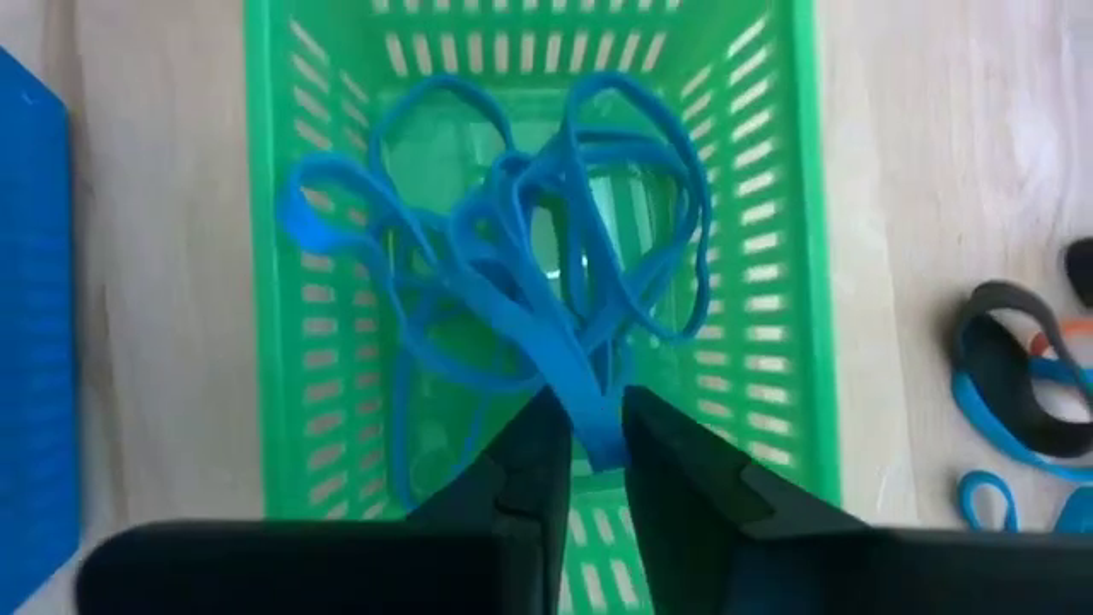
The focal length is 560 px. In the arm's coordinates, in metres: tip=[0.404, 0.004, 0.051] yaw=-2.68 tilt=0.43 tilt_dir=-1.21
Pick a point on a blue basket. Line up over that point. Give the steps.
Blue basket: pixel (40, 436)
Going straight down, the gripper lands at: (604, 402)
Offset right in the picture ≈ -0.134 m
Offset up in the picture ≈ -0.011 m
Picture right, in the arm's axes = (cos(yaw), sin(yaw)) = (cos(-2.68), sin(-2.68)) = (-0.895, -0.445)
Picture up, in the arm's axes = (-sin(yaw), cos(yaw)) = (0.445, -0.895)
Move = offset right * picture right + offset up * picture up = -0.134 * (-0.895, -0.445) + (-0.011) * (0.445, -0.895) = (0.115, 0.069) m
Goal = tip + move = (0.404, 0.004) + (0.115, 0.069) = (0.519, 0.073) m
Distance to move = sqrt(0.115^2 + 0.069^2) = 0.134 m
Already lined up (within 0.02 m)? 0.134 >= 0.02, so no
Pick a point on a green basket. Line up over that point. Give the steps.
Green basket: pixel (339, 52)
Going straight down, the gripper lands at: (604, 402)
Offset right in the picture ≈ -0.061 m
Offset up in the picture ≈ 0.082 m
Picture right, in the arm's axes = (cos(yaw), sin(yaw)) = (cos(-2.68), sin(-2.68)) = (-0.895, -0.445)
Picture up, in the arm's axes = (-sin(yaw), cos(yaw)) = (0.445, -0.895)
Move = offset right * picture right + offset up * picture up = -0.061 * (-0.895, -0.445) + 0.082 * (0.445, -0.895) = (0.091, -0.046) m
Goal = tip + move = (0.404, 0.004) + (0.091, -0.046) = (0.495, -0.042) m
Distance to move = sqrt(0.091^2 + (-0.046)^2) = 0.102 m
Already lined up (within 0.02 m)? 0.102 >= 0.02, so no
